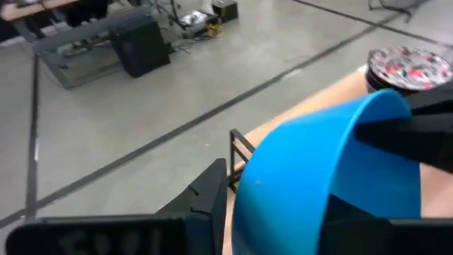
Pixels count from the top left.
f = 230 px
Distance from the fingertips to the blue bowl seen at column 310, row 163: 46 mm.
